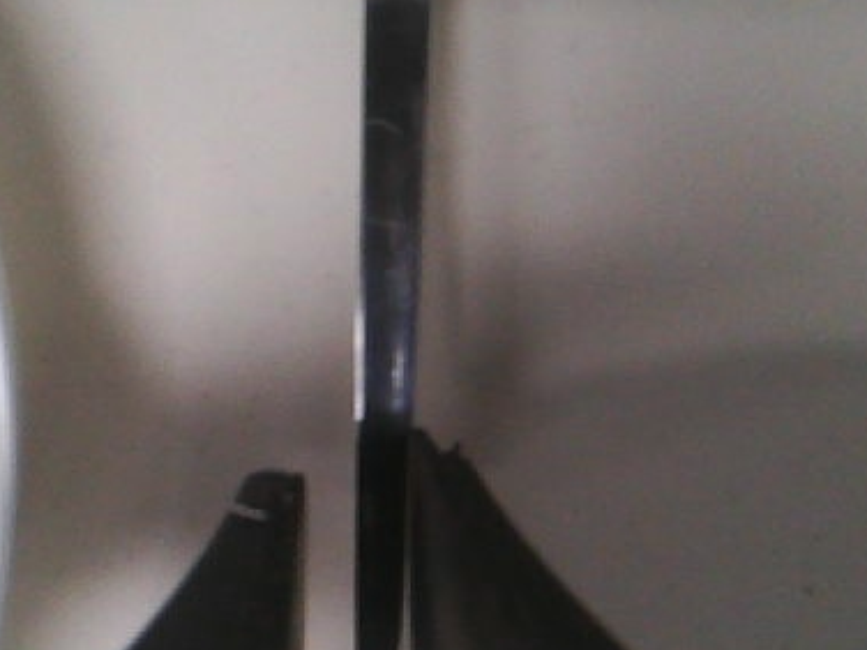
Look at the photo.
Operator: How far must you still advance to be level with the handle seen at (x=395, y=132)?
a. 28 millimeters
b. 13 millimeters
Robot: a. 28 millimeters
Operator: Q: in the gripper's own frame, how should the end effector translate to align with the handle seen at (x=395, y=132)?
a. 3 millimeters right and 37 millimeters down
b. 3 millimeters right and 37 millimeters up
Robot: b. 3 millimeters right and 37 millimeters up
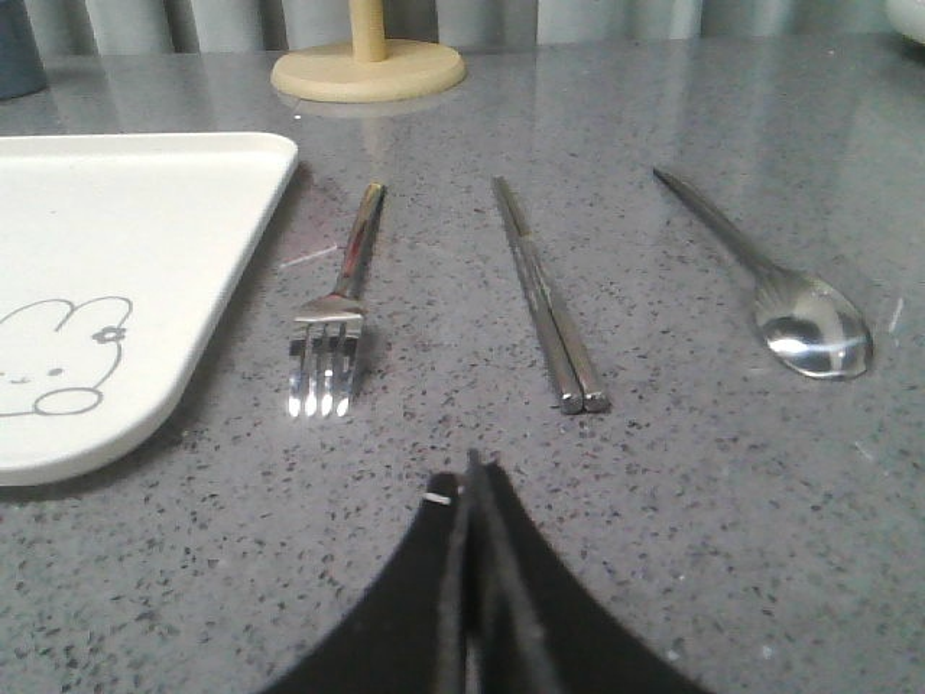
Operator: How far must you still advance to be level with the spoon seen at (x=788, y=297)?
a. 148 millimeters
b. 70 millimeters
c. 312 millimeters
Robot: a. 148 millimeters
